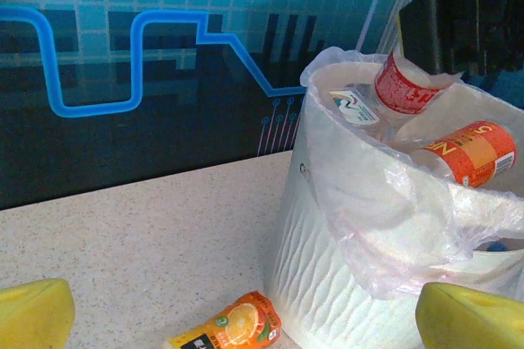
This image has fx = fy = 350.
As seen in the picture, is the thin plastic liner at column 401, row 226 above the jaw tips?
yes
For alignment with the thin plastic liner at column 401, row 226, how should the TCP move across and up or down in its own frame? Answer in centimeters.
right by 11.2, down by 7.6
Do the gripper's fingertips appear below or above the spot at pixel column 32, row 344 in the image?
above
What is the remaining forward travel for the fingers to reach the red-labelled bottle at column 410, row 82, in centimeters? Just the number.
25.1
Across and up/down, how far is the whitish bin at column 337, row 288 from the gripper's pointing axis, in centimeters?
right by 8.9, down by 17.6
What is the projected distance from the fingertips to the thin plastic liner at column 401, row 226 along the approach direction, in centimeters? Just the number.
13.8
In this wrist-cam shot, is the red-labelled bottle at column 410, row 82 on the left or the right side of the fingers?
right
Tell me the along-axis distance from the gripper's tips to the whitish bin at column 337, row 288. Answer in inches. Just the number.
7.0
